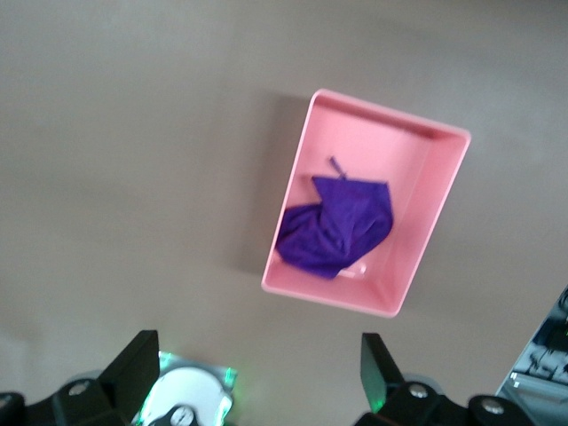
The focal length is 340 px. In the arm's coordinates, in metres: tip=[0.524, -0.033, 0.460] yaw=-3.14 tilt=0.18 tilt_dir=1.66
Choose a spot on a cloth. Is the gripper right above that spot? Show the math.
Cloth: at (339, 225)
Where the gripper would land: (273, 173)
Gap right in the image ~ 0.109 m
Gap up in the image ~ -0.078 m
Image right, in the arm's axes = (cos(yaw), sin(yaw)) = (cos(-3.14), sin(-3.14)) = (-1.000, -0.002)
Image up, in the arm's axes = (-sin(yaw), cos(yaw)) = (0.002, -1.000)
Move = gap right * image right + gap up * image up = 0.109 * (-1.000, -0.002) + (-0.078) * (0.002, -1.000) = (-0.109, 0.078) m
Goal = tip + move = (0.524, -0.033) + (-0.109, 0.078) = (0.415, 0.045) m
Length of the move = sqrt((-0.109)**2 + 0.078**2) = 0.134 m
Lined up (within 0.02 m)? 0.134 >= 0.02, so no
